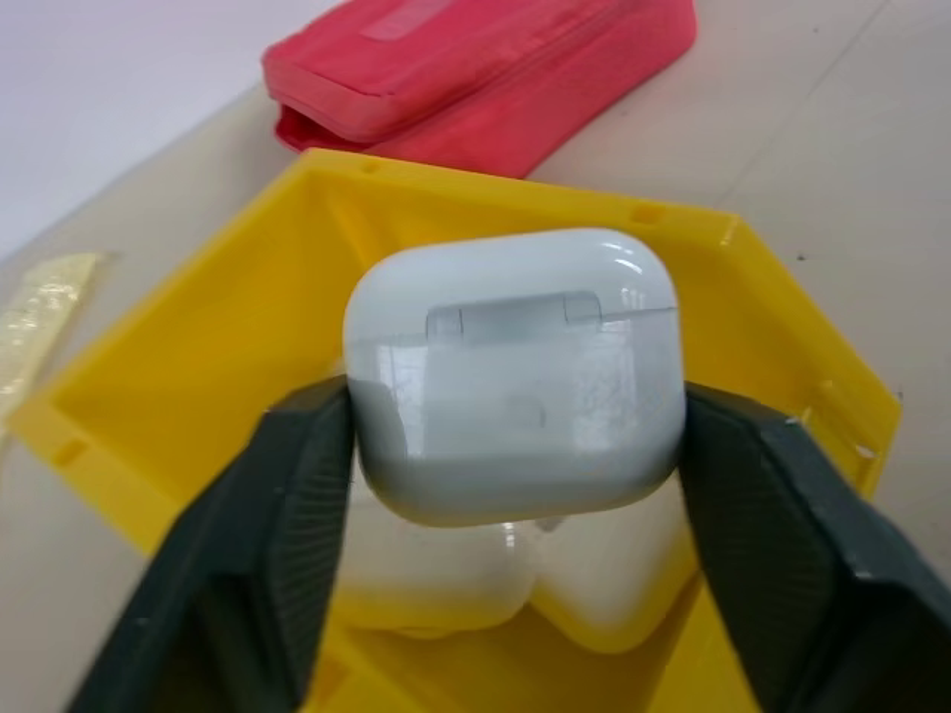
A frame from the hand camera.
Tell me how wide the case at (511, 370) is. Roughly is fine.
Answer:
51 millimetres
